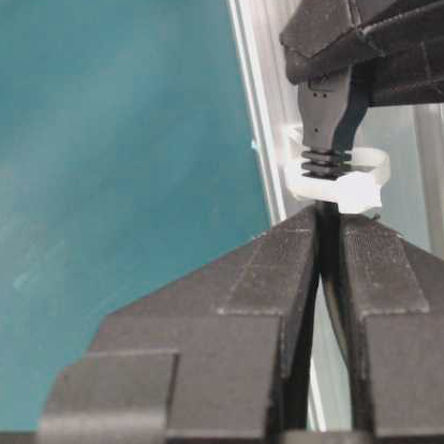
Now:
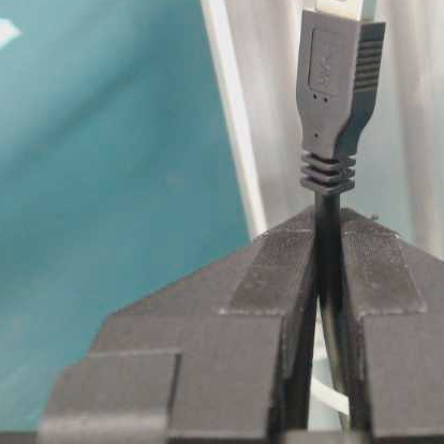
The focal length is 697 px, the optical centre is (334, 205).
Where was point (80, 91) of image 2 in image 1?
out of view
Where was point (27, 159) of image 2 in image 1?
[25, 2]
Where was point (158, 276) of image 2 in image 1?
[156, 136]
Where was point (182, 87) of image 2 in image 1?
out of view
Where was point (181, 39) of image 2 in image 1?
out of view
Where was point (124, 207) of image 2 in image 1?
[122, 59]
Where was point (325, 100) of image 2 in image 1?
moved
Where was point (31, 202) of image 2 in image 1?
[29, 48]
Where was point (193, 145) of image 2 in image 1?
out of view
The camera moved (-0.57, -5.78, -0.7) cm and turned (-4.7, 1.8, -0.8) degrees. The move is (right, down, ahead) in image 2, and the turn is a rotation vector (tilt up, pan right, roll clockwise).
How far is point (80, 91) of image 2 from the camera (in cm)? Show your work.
Same point in image 1: out of view, so can't triangulate
Depth by eye ≈ 18.2 cm
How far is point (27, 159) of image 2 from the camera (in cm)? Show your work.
Same point in image 1: (25, 2)
Lens distortion: small
Without the rotation = (25, 2) rotated by (4.7, -1.8, 0.8) degrees = (-7, -70)
Disparity in y = -70 - 159 = -229 px
Pixels from centre = -70 - 205 = -275 px
Depth = (focal length × move down - pixels from centre × move ahead) / disparity = (697 × (-5.78) - (-275) × (-0.7)) / (-229) = (-4028.66 - 192.5) / (-229) = -4221.16 / (-229) = 18.4 cm
